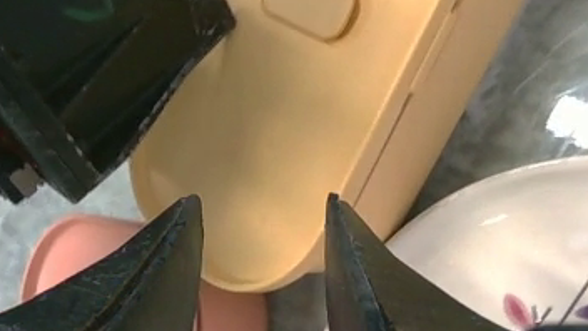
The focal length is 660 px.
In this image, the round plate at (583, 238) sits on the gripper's right.
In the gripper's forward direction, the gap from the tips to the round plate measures 2 cm.
